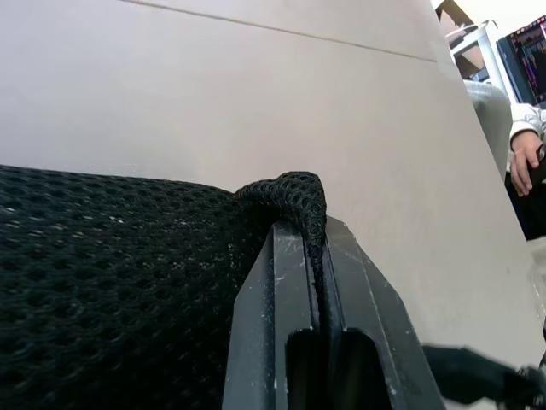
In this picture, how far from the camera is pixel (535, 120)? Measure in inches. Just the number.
37.1

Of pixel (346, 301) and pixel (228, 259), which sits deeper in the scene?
pixel (228, 259)

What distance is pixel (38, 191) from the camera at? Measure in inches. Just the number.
3.1

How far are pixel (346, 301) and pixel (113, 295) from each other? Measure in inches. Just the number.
1.9

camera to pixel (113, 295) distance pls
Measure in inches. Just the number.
2.7

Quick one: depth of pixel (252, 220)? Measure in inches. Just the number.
3.9

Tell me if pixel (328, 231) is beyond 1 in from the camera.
Yes

